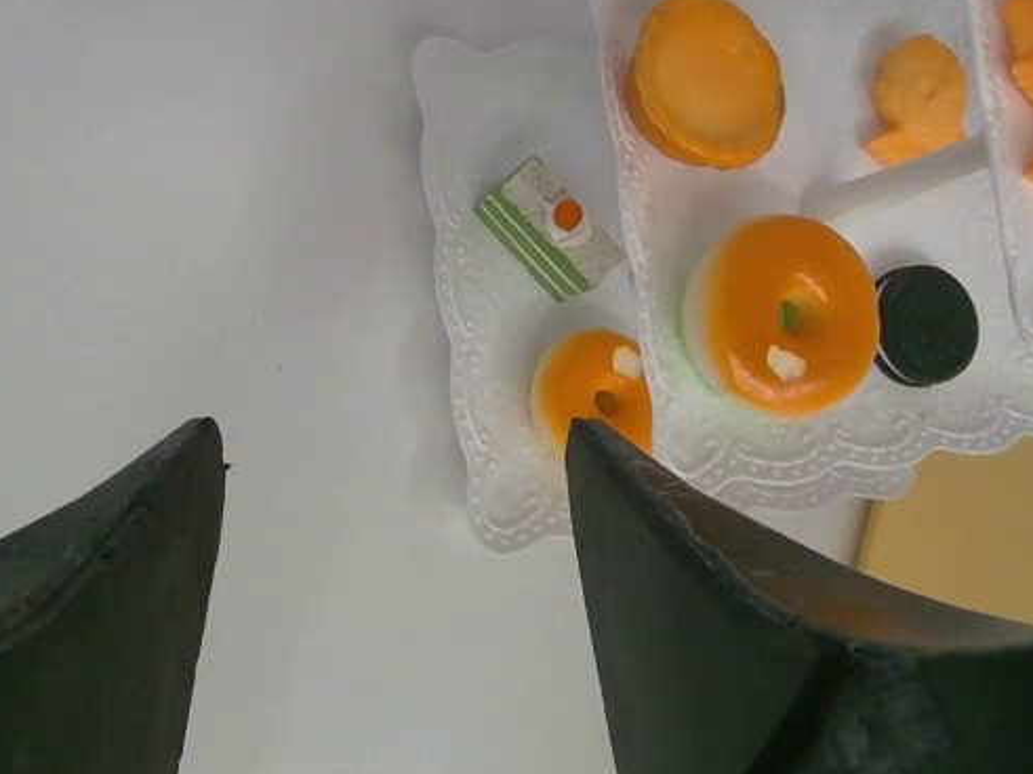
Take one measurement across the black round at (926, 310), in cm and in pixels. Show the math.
Physical size ~ 4.5 cm
Edge pixels: (926, 266), (926, 385)
Size in pixels = 385 - 266 = 119 px
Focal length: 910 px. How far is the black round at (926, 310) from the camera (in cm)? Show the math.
Distance = focal length * physical size / size in pixels = 910 * 4.5 / 119 = 34.4 cm
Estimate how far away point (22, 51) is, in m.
0.41
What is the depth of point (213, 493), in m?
0.14
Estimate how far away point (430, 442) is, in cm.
42.0
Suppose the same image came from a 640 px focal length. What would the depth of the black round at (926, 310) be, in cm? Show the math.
Distance = focal length * physical size / size in pixels = 640 * 4.5 / 119 = 24.2 cm
